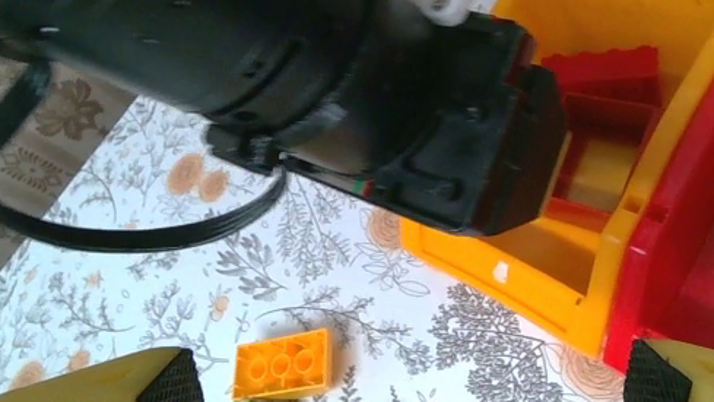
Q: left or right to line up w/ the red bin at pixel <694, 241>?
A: Looks like right.
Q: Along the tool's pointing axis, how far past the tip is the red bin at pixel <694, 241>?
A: Approximately 15 centimetres.
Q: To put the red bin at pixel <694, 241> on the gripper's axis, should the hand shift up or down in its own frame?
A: You'd move down.
